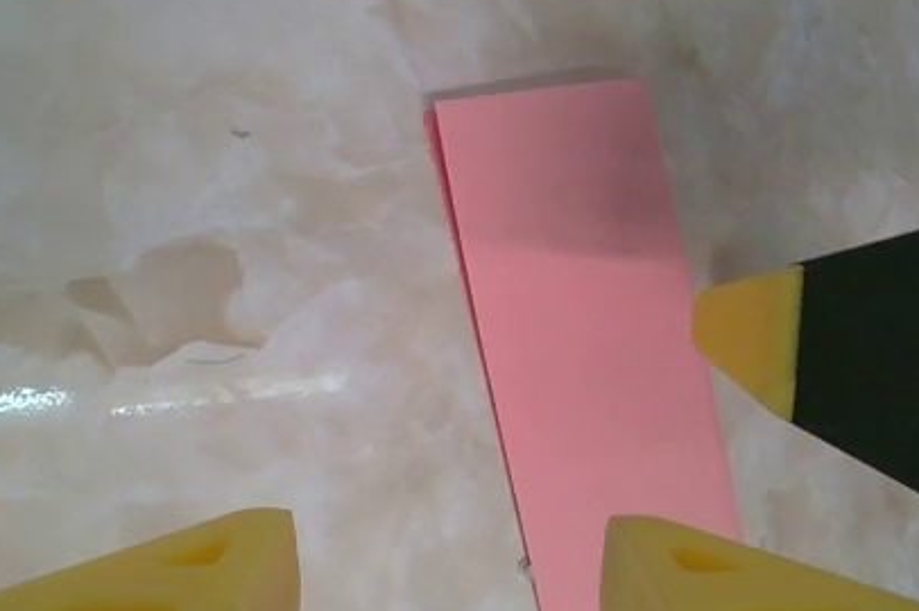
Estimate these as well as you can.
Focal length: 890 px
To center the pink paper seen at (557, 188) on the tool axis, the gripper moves 1.3 inches to the right and 1.6 inches down.
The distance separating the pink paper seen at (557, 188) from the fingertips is 7.7 inches.
